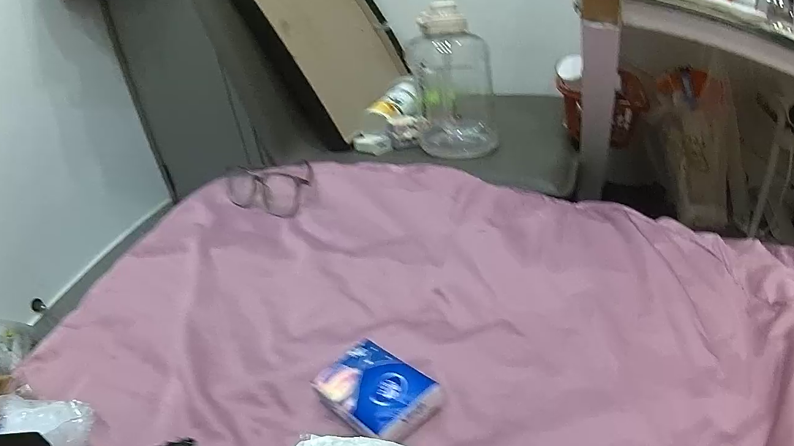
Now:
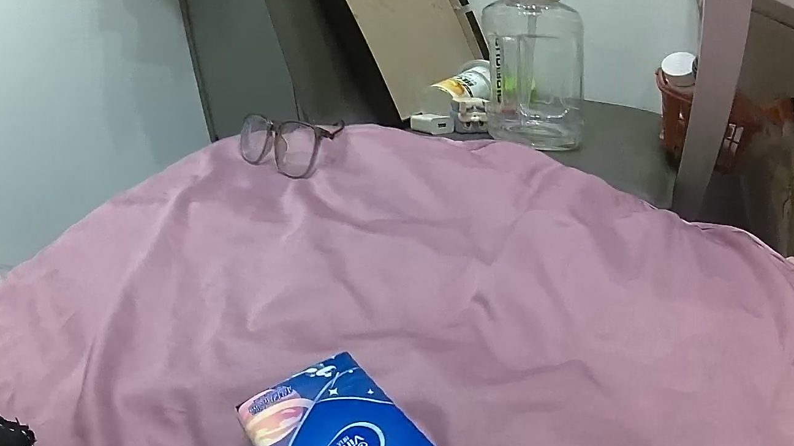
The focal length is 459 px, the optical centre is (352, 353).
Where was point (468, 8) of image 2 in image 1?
[387, 26]
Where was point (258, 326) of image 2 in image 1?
[300, 333]
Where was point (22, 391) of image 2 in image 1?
[133, 408]
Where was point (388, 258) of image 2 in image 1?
[373, 274]
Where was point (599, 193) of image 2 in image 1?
[509, 201]
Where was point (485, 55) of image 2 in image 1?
[408, 70]
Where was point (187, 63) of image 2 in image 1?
[127, 100]
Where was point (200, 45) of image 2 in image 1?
[137, 82]
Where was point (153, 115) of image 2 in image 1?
[104, 155]
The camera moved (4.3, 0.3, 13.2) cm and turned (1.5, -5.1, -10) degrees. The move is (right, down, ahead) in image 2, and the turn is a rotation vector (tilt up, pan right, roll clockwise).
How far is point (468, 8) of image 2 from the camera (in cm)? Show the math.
In image 1: (387, 26)
Lens distortion: too large to triangulate
Depth by eye ≈ 65.9 cm
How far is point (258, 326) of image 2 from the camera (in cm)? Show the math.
In image 1: (300, 333)
Lens distortion: small
Without the rotation = (300, 333) rotated by (-1.5, 5.1, 10) degrees = (344, 340)
Parallax in x = 344 - 258 = 86 px
Pixels from centre = 344 - 352 = -8 px
Depth = (focal length · move right - pixels from centre · move ahead) / parallax = (459 · 4.3 - (-8) · 13.2) / 86 = (1973.7 - (-105.6)) / 86 = 2079.3 / 86 = 24.2 cm
